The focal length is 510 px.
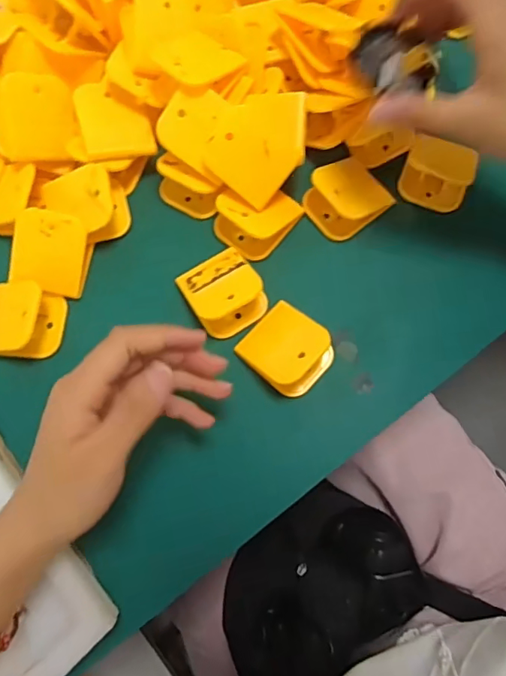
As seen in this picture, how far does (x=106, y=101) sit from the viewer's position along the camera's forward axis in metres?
0.364

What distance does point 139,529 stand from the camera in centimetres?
32.4

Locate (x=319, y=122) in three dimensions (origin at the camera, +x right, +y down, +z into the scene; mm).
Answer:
(49, -160, 378)

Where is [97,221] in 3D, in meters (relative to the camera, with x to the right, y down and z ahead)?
(-0.106, -0.080, 0.351)

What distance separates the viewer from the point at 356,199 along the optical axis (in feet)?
1.157

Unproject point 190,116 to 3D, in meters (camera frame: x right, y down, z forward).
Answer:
(-0.041, -0.145, 0.335)

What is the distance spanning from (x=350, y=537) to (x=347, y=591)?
0.143 feet

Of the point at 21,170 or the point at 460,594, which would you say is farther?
the point at 460,594

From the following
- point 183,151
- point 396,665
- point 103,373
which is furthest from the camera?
point 183,151

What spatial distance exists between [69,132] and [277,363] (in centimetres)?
22.4

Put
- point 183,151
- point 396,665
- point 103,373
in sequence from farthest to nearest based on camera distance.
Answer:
point 183,151 > point 396,665 > point 103,373

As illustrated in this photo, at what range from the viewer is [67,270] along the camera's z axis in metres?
0.353

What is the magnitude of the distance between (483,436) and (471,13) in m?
0.998

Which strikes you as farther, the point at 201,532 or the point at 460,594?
the point at 460,594

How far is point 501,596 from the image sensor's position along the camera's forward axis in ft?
1.449

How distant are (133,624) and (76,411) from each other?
0.147 m

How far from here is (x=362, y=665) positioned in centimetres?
30.4

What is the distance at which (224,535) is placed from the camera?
33.2cm

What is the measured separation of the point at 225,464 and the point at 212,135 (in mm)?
216

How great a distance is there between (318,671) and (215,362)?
0.276 metres

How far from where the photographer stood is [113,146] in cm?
36.2

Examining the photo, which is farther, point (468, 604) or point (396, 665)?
point (468, 604)

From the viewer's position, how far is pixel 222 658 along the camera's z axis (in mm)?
484
